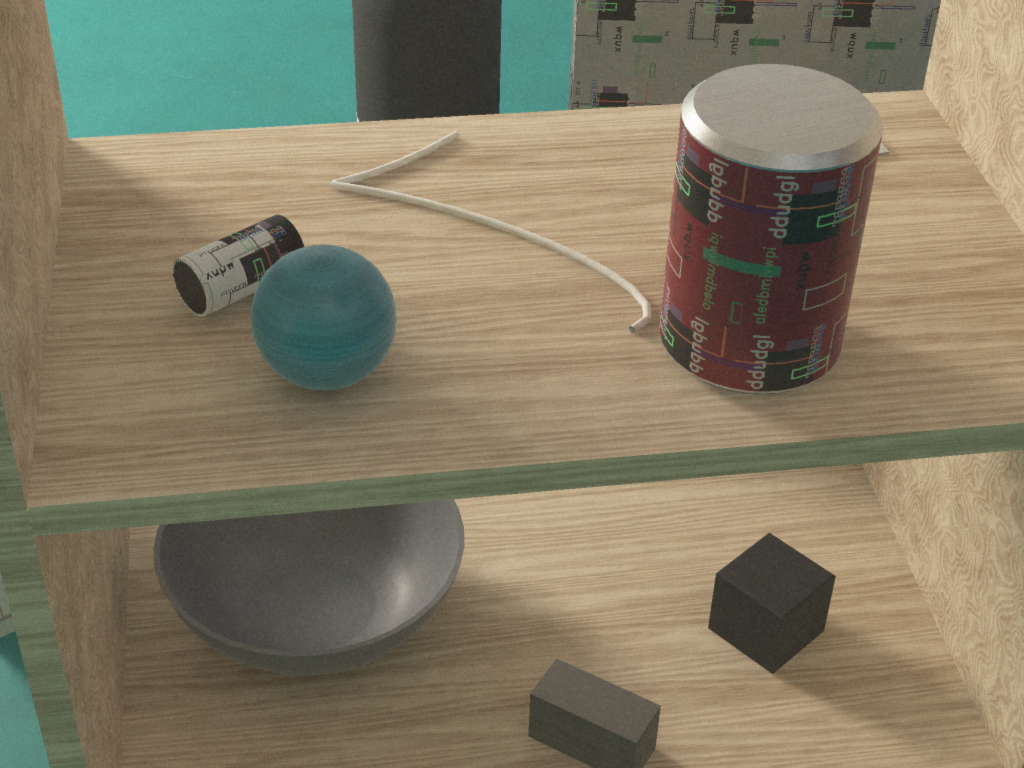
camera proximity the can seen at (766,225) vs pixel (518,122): can seen at (766,225)
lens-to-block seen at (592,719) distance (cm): 77.9
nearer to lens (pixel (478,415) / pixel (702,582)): pixel (478,415)
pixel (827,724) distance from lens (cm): 82.1
